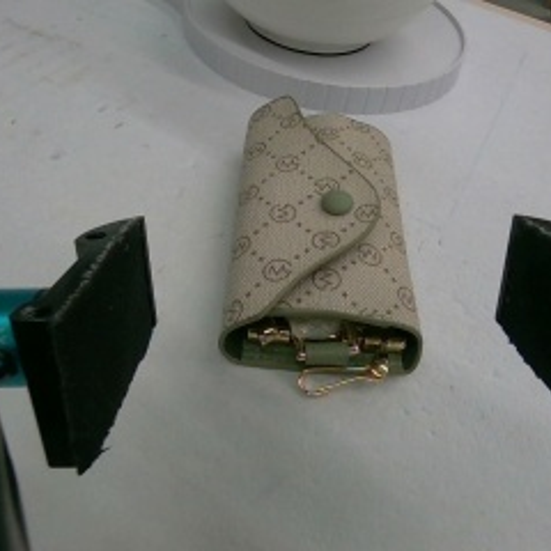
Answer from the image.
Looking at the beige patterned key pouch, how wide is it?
5.4 centimeters

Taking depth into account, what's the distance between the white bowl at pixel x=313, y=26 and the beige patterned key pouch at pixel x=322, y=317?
15.8 centimeters

